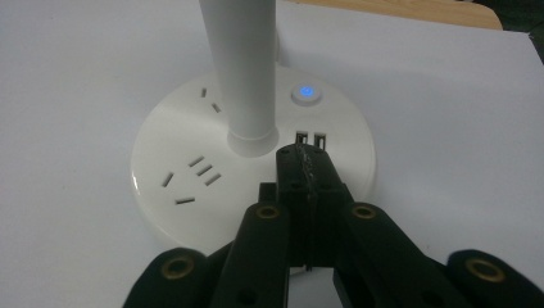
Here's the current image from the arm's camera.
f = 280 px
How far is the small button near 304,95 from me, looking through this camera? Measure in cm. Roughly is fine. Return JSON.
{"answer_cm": 15}
